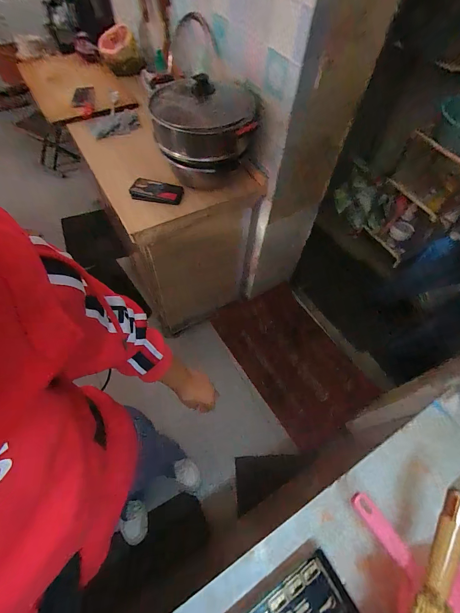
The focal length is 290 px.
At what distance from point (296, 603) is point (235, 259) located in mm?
960

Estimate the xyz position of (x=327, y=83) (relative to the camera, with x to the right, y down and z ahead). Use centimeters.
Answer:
(26.2, -60.1, 77.7)

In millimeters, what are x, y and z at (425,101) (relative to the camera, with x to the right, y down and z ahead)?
(964, -1012, 1424)

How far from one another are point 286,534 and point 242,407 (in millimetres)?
834

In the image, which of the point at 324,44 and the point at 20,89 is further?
the point at 20,89

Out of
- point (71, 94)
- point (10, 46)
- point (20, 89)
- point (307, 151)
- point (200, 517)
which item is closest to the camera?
point (307, 151)

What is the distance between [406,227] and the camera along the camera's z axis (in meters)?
1.676

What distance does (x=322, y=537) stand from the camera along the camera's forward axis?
50.7 cm

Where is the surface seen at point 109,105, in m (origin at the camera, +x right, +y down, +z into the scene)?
(-0.461, -0.768, 1.103)

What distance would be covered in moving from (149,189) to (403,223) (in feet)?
4.871

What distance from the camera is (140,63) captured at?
1.173m

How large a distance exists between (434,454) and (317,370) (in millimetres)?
769

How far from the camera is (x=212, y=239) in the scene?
1040 mm

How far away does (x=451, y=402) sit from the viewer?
0.601 metres

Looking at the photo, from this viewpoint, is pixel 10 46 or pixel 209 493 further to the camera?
pixel 10 46

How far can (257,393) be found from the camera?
1.353 meters

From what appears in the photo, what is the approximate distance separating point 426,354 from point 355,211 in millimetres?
1028

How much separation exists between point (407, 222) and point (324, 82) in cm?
118.9

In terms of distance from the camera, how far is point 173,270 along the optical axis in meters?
1.164

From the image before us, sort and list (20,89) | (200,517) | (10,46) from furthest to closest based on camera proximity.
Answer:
(20,89), (10,46), (200,517)

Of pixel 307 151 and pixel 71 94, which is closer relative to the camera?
pixel 307 151

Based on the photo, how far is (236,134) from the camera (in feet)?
2.525

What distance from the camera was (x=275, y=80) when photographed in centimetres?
75.4
